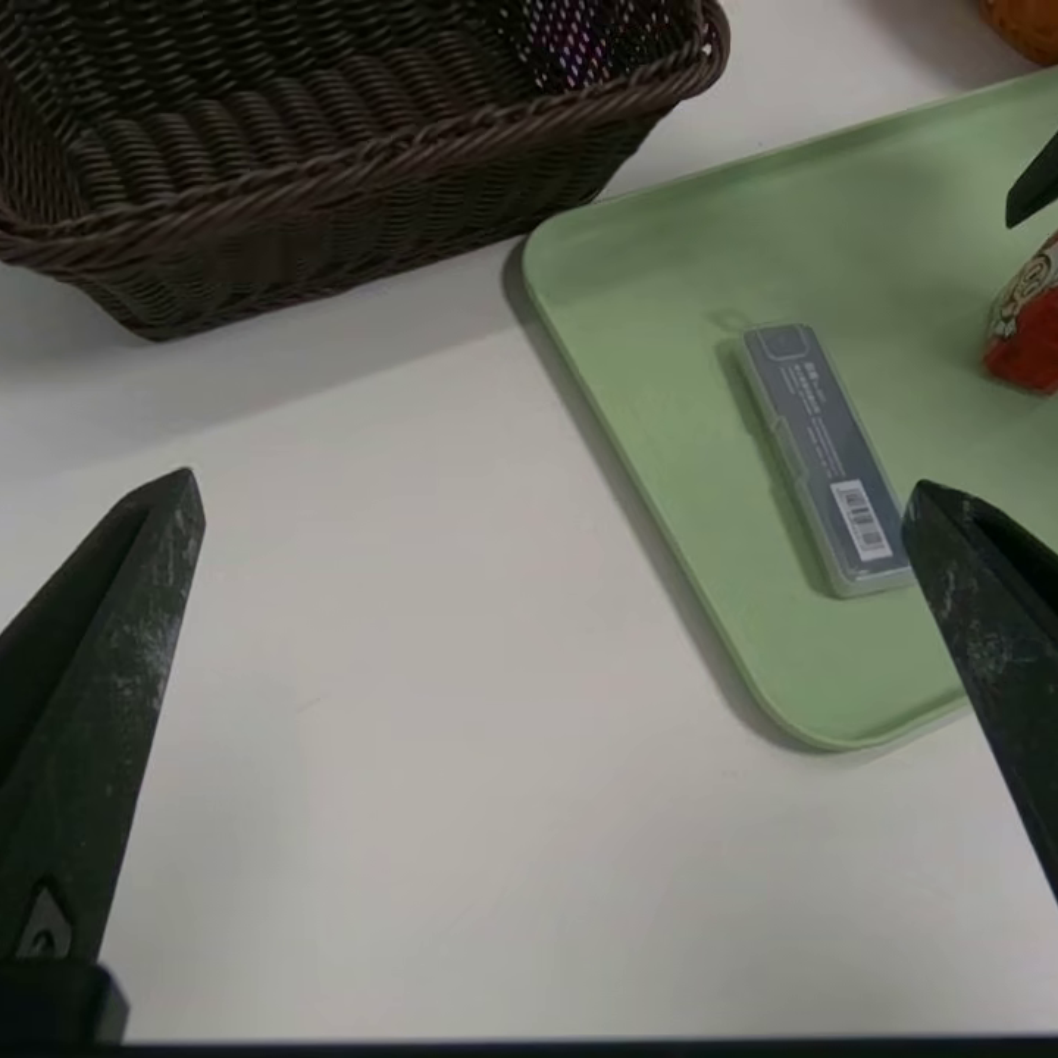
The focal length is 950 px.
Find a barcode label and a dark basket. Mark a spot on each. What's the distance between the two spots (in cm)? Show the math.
Barcode label: at (854, 501), depth ~ 36.8 cm
Dark basket: at (213, 156), depth ~ 45.1 cm
Difference across the image ~ 32.1 cm
Depth difference = 45.1 - 36.8 = 8.3 cm
Distance = sqrt(difference across the image**2 + depth difference**2) = sqrt(32.1**2 + 8.3**2) = 33.2 cm
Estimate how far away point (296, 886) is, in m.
0.32
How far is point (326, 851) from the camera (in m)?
0.32
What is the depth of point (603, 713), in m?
0.34
